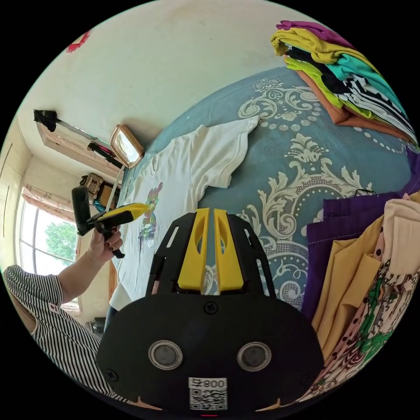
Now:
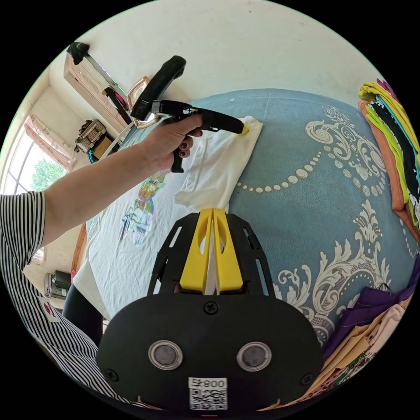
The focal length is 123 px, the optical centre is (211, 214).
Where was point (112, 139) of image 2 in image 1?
[111, 185]
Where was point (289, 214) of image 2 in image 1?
[229, 178]
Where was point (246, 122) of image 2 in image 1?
[198, 133]
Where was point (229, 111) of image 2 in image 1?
[187, 129]
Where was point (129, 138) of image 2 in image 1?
[125, 179]
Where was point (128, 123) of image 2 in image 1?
[120, 167]
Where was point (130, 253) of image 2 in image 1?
[147, 255]
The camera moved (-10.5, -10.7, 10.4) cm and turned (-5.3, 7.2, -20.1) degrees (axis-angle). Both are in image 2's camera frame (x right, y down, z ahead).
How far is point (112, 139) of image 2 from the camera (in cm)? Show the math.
In image 1: (111, 185)
Lens distortion: too large to triangulate
Estimated depth ~ 210.6 cm
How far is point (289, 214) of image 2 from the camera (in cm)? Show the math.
In image 1: (229, 178)
Lens distortion: too large to triangulate
Estimated depth ~ 20.9 cm
